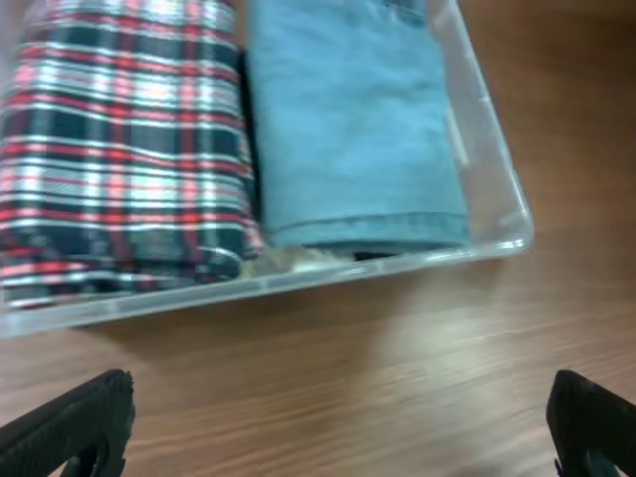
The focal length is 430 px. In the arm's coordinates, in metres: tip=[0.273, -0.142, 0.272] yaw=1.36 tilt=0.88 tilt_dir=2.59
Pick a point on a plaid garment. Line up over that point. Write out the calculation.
Plaid garment: at (118, 217)
Spot straight below the gripper: (208, 398)
Error right in the image ≈ -0.072 m
Error up in the image ≈ 0.093 m
Image right, in the arm's axes = (cos(yaw), sin(yaw)) = (cos(1.36), sin(1.36)) = (0.209, 0.978)
Image up, in the arm's axes = (-sin(yaw), cos(yaw)) = (-0.978, 0.209)
Move = error right × image right + error up × image up = -0.072 × (0.209, 0.978) + 0.093 × (-0.978, 0.209) = (-0.106, -0.051) m
Target = tip + move = (0.273, -0.142) + (-0.106, -0.051) = (0.167, -0.193) m
Distance to move = √((-0.106)² + (-0.051)²) = 0.118 m
Lined up before the move (within 0.02 m)? 0.118 ≥ 0.02, so no
